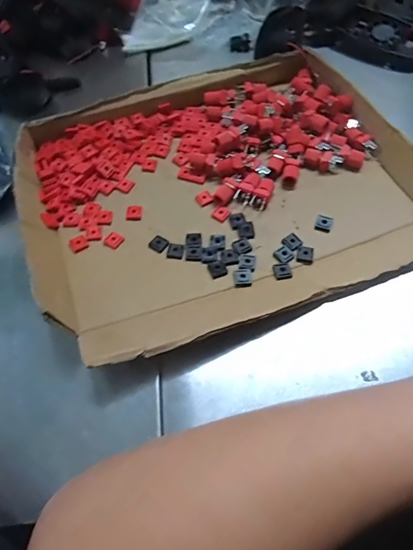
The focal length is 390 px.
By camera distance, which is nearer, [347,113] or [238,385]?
[347,113]

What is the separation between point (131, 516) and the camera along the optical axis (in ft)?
0.596

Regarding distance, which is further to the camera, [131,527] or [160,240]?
[160,240]

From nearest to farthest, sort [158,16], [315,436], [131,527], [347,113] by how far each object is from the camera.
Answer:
[131,527], [315,436], [347,113], [158,16]

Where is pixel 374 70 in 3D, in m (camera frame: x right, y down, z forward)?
(0.194, -0.236, 0.447)

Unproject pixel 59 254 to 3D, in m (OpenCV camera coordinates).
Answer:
(-0.119, -0.017, 0.313)

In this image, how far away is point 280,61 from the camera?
40.9 cm

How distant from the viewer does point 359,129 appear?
0.370 metres

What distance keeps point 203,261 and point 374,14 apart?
0.381 m

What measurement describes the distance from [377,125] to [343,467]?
0.975ft

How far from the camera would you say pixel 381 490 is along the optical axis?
0.199 m

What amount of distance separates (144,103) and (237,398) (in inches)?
18.98

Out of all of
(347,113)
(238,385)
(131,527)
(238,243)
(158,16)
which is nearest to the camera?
(131,527)

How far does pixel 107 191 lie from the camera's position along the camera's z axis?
357 mm

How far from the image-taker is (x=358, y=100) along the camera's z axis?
1.225 feet

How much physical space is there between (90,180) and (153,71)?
204 mm

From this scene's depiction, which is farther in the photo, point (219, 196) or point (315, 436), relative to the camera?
point (219, 196)

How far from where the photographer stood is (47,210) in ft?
1.112

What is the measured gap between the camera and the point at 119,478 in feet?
0.657

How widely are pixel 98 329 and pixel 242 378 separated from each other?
17.70 inches

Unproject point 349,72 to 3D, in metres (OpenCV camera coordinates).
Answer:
(0.172, -0.243, 0.465)

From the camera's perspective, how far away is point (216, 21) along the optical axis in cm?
48.8

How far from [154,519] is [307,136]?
1.093 ft
